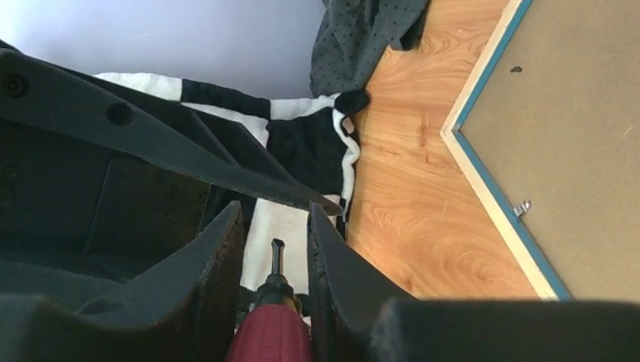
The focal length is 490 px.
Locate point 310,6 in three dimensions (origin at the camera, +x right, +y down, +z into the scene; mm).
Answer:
(-18, -316, 867)

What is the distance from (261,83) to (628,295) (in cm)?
67.9

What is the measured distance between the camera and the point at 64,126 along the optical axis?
0.159 m

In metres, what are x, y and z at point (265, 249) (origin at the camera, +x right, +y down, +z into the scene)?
(-0.077, 0.095, 0.693)

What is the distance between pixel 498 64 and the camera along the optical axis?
0.429 metres

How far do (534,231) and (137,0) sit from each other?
0.696 m

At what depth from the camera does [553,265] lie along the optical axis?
1.191 ft

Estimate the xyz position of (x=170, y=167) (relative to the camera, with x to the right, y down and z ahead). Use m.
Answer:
(-0.051, -0.005, 0.166)

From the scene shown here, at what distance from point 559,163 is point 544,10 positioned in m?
0.122

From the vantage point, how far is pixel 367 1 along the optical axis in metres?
0.644

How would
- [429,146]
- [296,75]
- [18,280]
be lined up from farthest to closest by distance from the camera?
[296,75]
[429,146]
[18,280]

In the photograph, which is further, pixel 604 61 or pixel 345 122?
pixel 345 122

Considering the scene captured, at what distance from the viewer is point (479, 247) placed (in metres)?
0.454

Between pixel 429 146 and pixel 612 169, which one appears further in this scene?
pixel 429 146

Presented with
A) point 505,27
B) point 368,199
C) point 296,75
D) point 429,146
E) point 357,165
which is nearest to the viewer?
point 505,27

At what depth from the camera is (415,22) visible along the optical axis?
0.570 metres

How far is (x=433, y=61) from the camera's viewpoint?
54.5 centimetres

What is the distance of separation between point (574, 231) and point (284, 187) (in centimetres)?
26.3

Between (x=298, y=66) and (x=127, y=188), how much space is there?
2.377ft

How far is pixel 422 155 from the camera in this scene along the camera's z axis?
21.92 inches

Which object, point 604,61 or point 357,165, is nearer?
point 604,61

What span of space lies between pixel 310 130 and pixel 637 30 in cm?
47.5

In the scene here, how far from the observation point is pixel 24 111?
6.08 inches
